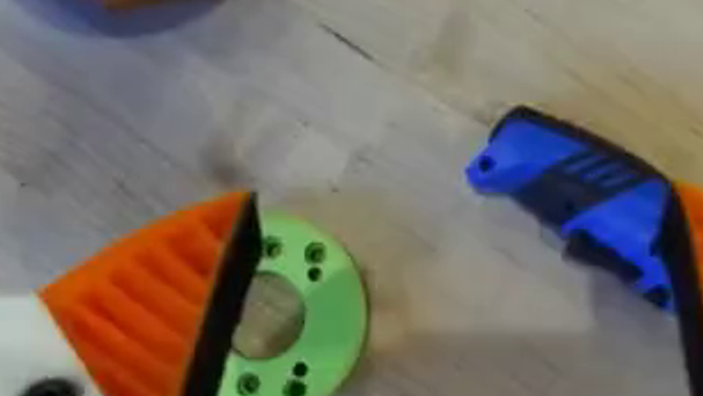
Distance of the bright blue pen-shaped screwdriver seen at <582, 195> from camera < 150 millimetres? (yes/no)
No
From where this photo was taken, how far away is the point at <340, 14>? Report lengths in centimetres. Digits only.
40.6
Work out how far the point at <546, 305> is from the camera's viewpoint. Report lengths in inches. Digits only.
14.9
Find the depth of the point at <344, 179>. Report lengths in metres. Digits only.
0.392
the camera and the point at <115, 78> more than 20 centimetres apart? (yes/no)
Yes
